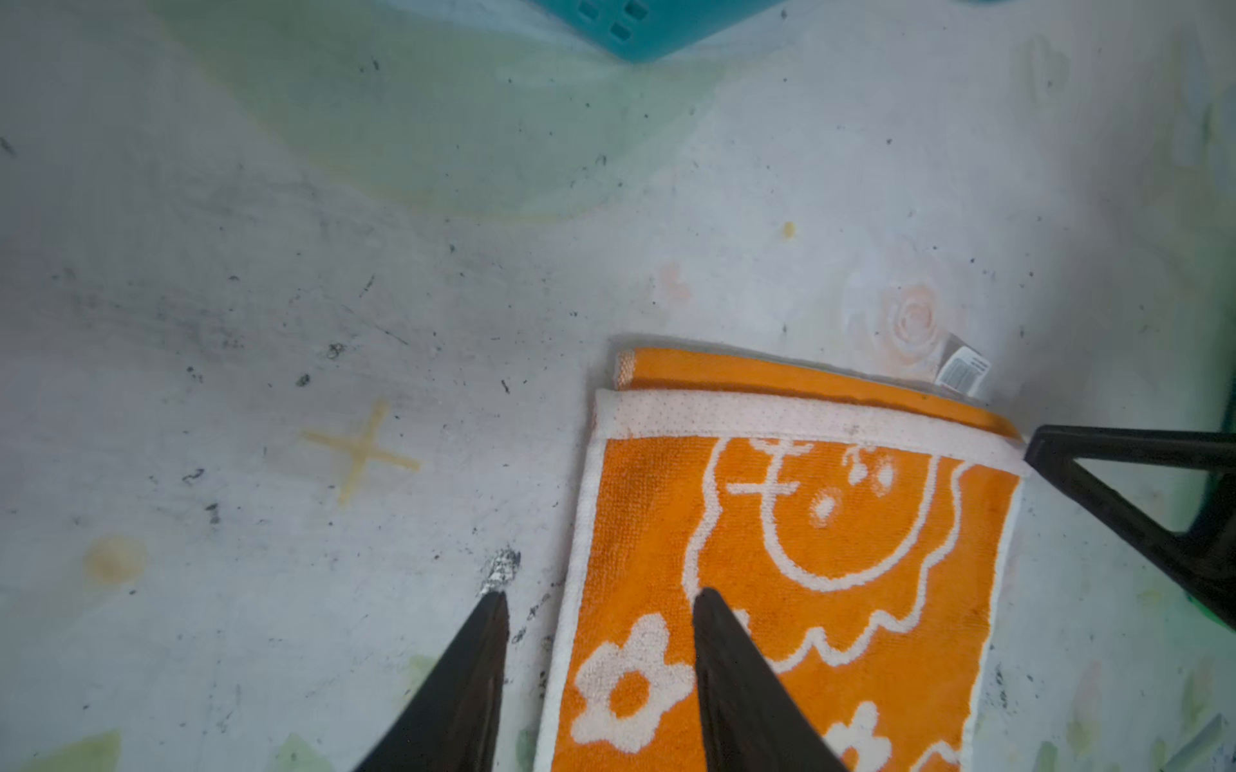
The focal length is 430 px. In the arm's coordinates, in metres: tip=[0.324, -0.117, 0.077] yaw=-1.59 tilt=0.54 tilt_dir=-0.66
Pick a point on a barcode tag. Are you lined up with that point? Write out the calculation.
Barcode tag: at (963, 371)
Spot straight below the gripper: (536, 517)
Gap right in the picture ≈ 0.226 m
Gap up in the picture ≈ 0.045 m
Picture right, in the arm's axes = (cos(yaw), sin(yaw)) = (cos(-1.59), sin(-1.59)) = (-0.019, -1.000)
Picture up, in the arm's axes = (-sin(yaw), cos(yaw)) = (1.000, -0.019)
Move = gap right × picture right + gap up × picture up = 0.226 × (-0.019, -1.000) + 0.045 × (1.000, -0.019) = (0.041, -0.227) m
Target = tip + move = (0.324, -0.117) + (0.041, -0.227) = (0.365, -0.344) m
Distance to move = √(0.041² + (-0.227)²) = 0.231 m
Lined up (within 0.02 m)? 0.231 ≥ 0.02, so no
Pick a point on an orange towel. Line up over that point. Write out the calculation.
Orange towel: at (834, 505)
Spot straight below the gripper: (536, 517)
Gap right in the picture ≈ 0.134 m
Gap up in the picture ≈ -0.009 m, ignoring height (the point only appears above the landing spot because of the viewpoint)
Picture right, in the arm's axes = (cos(yaw), sin(yaw)) = (cos(-1.59), sin(-1.59)) = (-0.019, -1.000)
Picture up, in the arm's axes = (-sin(yaw), cos(yaw)) = (1.000, -0.019)
Move = gap right × picture right + gap up × picture up = 0.134 × (-0.019, -1.000) + (-0.009) × (1.000, -0.019) = (-0.012, -0.134) m
Target = tip + move = (0.324, -0.117) + (-0.012, -0.134) = (0.312, -0.251) m
Distance to move = √((-0.012)² + (-0.134)²) = 0.135 m
Lined up before the move (within 0.02 m)? 0.135 ≥ 0.02, so no
